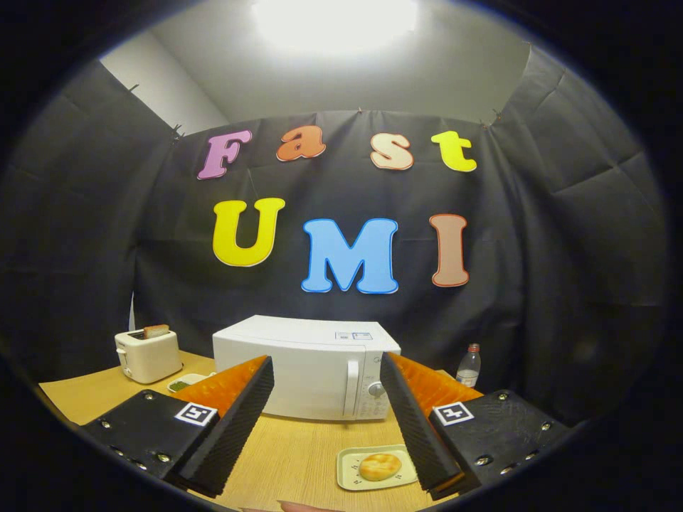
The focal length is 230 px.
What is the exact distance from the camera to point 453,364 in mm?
708

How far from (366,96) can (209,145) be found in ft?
5.338

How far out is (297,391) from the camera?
403 mm

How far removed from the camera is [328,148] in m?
0.929

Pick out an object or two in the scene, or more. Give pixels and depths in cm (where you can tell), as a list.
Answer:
- vertical door handle (351, 387): 39.4 cm
- pale wooden table (294, 454)
- small cream square plate (351, 473)
- bun (380, 466)
- closed microwave (305, 370): 40.8 cm

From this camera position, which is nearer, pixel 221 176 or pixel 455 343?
pixel 455 343

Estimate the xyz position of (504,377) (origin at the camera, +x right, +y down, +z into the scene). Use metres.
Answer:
(0.629, 0.510, 0.594)

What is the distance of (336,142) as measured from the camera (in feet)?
3.067

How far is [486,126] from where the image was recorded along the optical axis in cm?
91.1

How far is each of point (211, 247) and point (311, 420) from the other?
2.597ft

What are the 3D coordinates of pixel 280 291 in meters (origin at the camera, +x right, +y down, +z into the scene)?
(-0.218, 0.147, 0.808)

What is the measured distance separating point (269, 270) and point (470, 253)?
29.73 inches

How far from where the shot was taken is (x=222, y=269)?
2.701 ft

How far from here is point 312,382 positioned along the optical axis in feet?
1.330

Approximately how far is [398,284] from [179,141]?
1465 mm

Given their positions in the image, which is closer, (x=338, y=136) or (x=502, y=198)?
(x=502, y=198)

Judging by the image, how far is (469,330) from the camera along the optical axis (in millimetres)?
715

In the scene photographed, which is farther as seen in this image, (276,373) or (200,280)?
(200,280)
